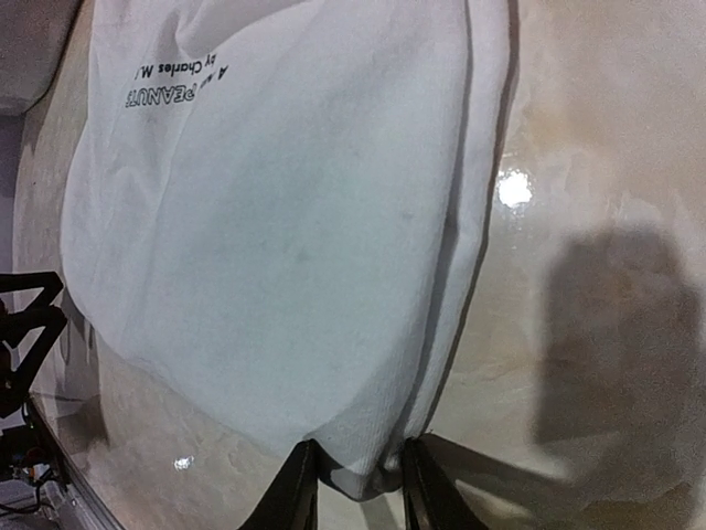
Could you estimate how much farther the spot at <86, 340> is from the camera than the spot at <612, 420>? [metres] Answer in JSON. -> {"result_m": 0.158}
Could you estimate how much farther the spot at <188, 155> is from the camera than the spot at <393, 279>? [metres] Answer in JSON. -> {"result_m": 0.034}
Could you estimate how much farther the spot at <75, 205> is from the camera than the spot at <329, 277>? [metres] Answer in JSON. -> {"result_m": 0.087}
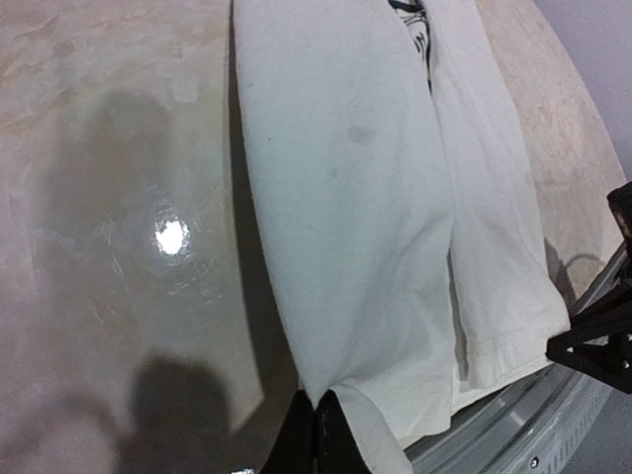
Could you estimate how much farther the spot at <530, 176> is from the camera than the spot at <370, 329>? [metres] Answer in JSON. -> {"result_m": 0.102}
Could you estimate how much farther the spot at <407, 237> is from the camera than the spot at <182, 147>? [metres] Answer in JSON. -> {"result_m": 0.031}
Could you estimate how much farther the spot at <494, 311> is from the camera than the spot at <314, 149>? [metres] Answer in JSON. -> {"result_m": 0.026}
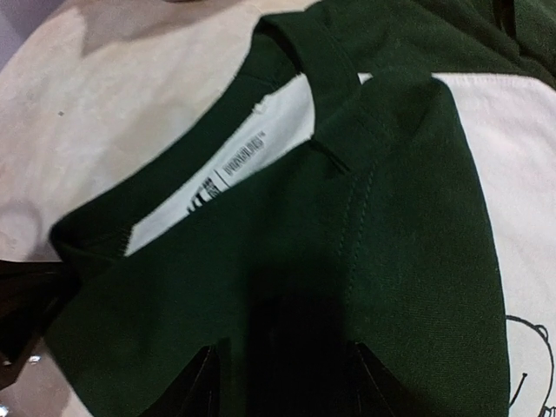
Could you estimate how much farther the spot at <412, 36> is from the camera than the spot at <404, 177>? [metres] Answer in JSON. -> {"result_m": 0.021}
